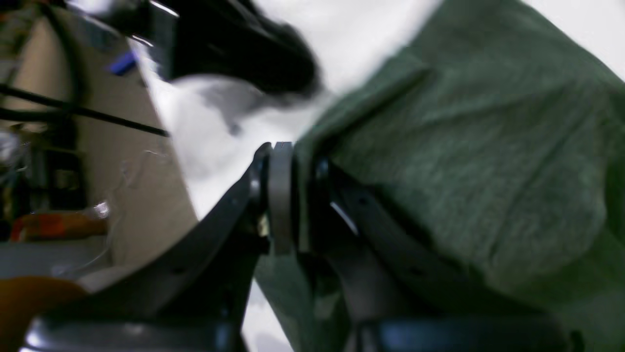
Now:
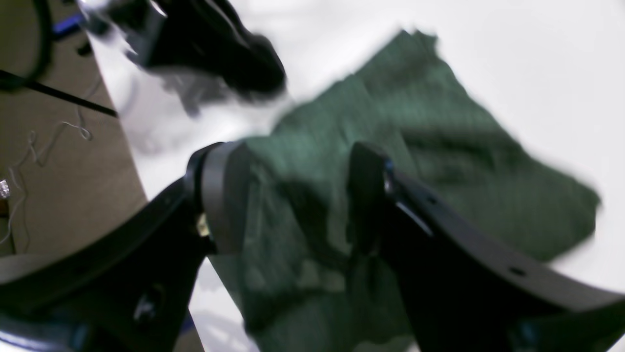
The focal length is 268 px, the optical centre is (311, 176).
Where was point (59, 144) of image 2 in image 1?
[144, 170]
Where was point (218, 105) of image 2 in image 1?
[257, 116]
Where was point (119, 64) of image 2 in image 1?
[168, 89]
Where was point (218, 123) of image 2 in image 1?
[260, 137]
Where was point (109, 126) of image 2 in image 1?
hidden
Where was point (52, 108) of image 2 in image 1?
[138, 139]
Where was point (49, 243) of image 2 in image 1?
[140, 256]
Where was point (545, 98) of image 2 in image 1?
out of view
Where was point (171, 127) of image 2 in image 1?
[215, 147]
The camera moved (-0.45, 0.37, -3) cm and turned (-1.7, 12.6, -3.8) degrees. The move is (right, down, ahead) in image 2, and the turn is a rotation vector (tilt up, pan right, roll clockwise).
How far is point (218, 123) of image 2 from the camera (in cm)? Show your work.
Match in image 1: (260, 137)
Lens distortion: small
With the camera's turn undone = (260, 137) rotated by (1.7, -12.6, 3.8) degrees = (198, 120)
Disparity in x = 198 - 218 = -20 px
Pixels from centre = 198 - 311 = -113 px
Depth = (focal length * move right - pixels from centre * move ahead) / disparity = (268 * (-0.45) - (-113) * (-3)) / (-20) = (-120.6 - 339) / (-20) = -459.6 / (-20) = 23.0 cm
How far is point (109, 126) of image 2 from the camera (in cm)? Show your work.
Match in image 1: hidden, so can't triangulate
Depth: about 120.7 cm
